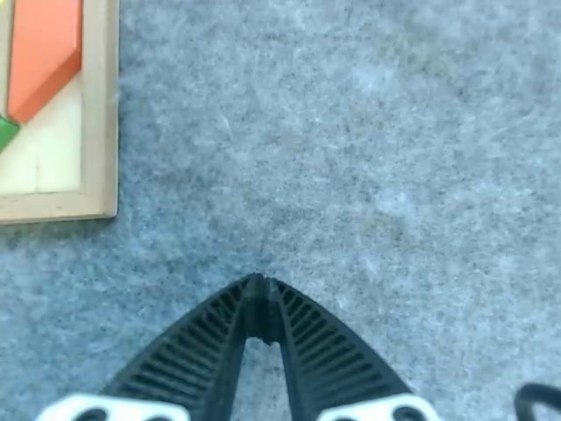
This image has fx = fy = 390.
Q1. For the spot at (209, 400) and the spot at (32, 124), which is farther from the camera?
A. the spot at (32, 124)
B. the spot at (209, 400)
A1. A. the spot at (32, 124)

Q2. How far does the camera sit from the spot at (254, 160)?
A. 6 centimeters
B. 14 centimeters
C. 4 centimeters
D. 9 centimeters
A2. B. 14 centimeters

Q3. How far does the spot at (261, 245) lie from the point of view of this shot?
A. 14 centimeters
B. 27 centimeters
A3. A. 14 centimeters

